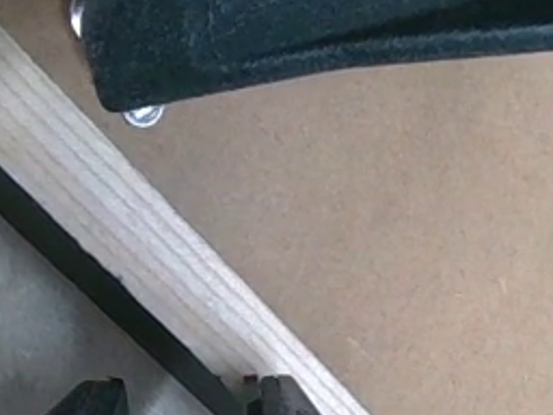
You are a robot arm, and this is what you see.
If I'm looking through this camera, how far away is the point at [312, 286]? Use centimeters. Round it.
It's 17 cm away.
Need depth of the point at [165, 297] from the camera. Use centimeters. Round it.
The camera is 14 cm from the point at [165, 297].
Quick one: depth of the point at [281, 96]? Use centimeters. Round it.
Around 16 cm.
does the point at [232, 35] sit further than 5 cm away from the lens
yes
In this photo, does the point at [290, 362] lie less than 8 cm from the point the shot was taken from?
no
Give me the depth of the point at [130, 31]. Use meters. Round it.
I'd say 0.10 m.
